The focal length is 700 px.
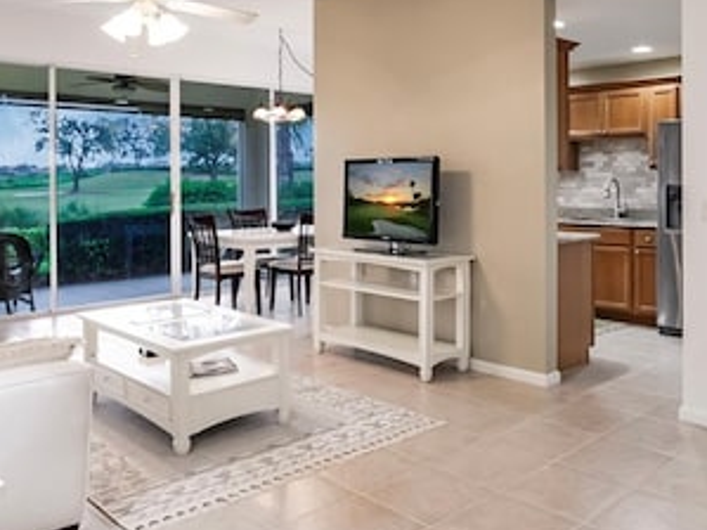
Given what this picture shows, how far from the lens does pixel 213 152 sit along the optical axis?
8.13 m

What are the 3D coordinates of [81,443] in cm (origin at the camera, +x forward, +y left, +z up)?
(261, 89, -58)

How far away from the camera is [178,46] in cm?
751

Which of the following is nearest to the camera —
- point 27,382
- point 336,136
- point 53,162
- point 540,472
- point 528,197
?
point 27,382

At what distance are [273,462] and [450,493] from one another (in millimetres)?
832

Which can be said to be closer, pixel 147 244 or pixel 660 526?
pixel 660 526

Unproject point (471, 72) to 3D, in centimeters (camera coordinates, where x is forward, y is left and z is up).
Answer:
(443, -78, 127)

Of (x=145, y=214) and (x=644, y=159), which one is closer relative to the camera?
(x=644, y=159)

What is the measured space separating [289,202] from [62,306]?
277cm

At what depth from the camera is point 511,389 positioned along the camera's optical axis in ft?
13.9

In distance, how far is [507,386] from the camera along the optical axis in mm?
4279

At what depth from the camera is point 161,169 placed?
25.3 feet

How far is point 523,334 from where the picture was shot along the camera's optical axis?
14.2 ft

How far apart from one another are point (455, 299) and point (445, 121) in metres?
1.20

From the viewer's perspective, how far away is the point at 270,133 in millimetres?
8474

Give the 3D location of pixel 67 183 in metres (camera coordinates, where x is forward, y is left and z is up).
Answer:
(7.26, 2.74, 0.84)

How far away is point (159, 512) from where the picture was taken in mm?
2922

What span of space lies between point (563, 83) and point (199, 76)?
430 cm

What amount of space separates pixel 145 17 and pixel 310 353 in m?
2.51

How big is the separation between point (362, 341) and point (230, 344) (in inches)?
55.8

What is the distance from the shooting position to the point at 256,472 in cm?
322

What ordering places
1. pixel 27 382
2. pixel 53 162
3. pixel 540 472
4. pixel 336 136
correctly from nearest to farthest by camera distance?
1. pixel 27 382
2. pixel 540 472
3. pixel 336 136
4. pixel 53 162

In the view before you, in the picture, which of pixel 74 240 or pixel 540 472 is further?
pixel 74 240
